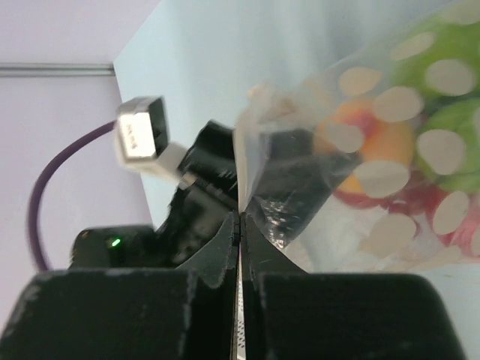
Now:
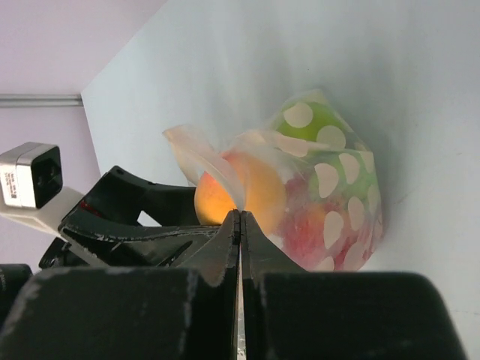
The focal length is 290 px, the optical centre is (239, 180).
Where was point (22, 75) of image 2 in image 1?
[58, 43]
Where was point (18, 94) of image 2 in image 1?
[55, 63]
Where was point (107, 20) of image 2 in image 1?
out of view
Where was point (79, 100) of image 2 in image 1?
[111, 69]
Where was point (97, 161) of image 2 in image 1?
hidden
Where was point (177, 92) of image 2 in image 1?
[206, 54]
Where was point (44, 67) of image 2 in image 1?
[78, 35]
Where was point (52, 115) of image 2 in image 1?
[86, 84]
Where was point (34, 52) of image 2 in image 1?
[68, 17]
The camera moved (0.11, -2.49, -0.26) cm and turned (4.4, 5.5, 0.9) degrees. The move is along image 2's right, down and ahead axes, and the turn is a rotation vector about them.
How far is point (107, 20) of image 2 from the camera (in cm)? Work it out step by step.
In image 1: out of view, so can't triangulate
Depth: about 54.9 cm
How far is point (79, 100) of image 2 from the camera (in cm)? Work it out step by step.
In image 1: (111, 69)
Lens distortion: small
Corrected for the turn = (111, 69) rotated by (-4.4, -5.5, -0.9) degrees = (78, 91)
Disparity in y = 91 - 100 = -9 px, too small to triangulate
Depth: about 92.6 cm
